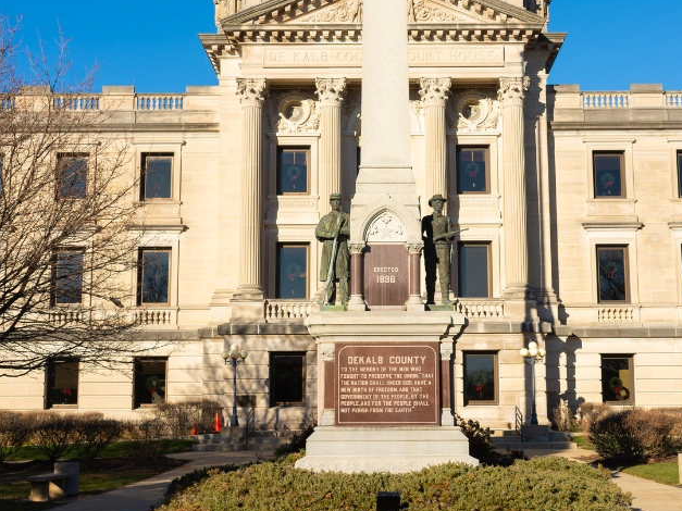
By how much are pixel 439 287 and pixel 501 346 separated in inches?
941

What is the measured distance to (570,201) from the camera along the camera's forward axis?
43538 millimetres

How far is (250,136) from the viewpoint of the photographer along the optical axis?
41519 millimetres

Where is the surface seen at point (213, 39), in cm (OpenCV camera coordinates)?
(-574, -977, 4269)

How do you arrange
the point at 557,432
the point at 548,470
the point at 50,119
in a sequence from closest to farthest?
the point at 548,470 → the point at 50,119 → the point at 557,432

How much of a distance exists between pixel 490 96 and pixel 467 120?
4.98 ft

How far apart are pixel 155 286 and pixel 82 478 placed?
2014 cm

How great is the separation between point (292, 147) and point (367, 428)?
97.3 feet

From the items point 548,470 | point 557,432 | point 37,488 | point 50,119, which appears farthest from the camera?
point 557,432

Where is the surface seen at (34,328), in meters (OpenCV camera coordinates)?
(-8.15, 1.95, 25.38)

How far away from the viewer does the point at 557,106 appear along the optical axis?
145ft

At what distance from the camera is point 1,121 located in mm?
23703

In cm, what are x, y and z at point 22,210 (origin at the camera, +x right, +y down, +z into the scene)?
(-791, -113, 2371)

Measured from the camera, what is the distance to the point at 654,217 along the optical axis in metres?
43.3

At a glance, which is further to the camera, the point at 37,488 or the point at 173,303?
the point at 173,303

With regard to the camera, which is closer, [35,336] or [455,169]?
[35,336]

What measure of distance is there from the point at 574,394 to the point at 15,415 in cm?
2398

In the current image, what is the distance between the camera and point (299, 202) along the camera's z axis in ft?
139

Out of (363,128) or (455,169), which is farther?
(455,169)

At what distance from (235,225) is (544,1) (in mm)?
17759

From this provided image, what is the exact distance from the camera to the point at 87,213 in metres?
24.4

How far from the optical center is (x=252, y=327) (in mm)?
39208

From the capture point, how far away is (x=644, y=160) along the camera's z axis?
43.7 metres
